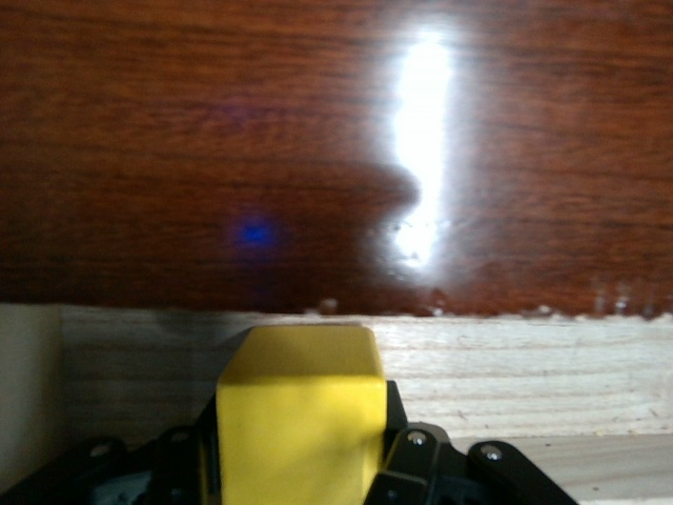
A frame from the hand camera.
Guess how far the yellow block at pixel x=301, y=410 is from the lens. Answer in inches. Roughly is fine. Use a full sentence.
Along the camera's viewing axis, the yellow block at pixel x=301, y=410 is 4 inches out.
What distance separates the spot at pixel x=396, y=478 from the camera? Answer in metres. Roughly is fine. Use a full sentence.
Seen from the camera, the spot at pixel x=396, y=478 lies at a depth of 0.09 metres.
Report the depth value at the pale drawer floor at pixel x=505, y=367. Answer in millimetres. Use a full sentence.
In this image, the depth of the pale drawer floor at pixel x=505, y=367 is roughly 181 millimetres.
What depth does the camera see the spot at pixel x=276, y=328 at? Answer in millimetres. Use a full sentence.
The distance between the lens and the spot at pixel x=276, y=328 is 158 millimetres.
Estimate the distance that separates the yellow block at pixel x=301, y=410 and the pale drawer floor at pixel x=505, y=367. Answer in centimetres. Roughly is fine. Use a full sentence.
The distance from the yellow block at pixel x=301, y=410 to the pale drawer floor at pixel x=505, y=367 is 11 centimetres.
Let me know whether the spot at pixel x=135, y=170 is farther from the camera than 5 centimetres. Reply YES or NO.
YES
